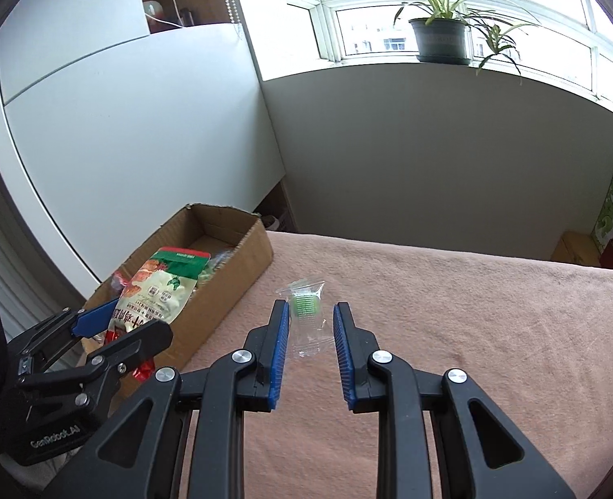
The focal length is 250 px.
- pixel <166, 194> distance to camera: 16.4 inches
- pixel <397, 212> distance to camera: 28.3 inches
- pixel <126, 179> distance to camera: 13.1 inches
